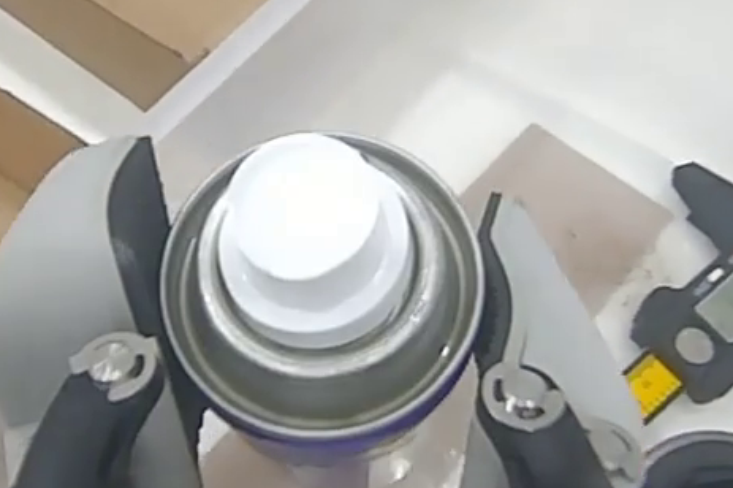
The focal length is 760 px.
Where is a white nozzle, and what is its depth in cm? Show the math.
Pixel: (312, 227)
Edge pixels: (315, 135), (315, 347)
Size in the image = 347 − 135 = 212 px
Physical size ≈ 2.8 cm
Distance from the camera = focal length × physical size / size in the image = 760 × 2.8 / 212 = 10.0 cm
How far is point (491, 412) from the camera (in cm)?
9.4
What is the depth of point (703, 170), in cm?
26.1
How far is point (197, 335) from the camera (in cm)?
10.8
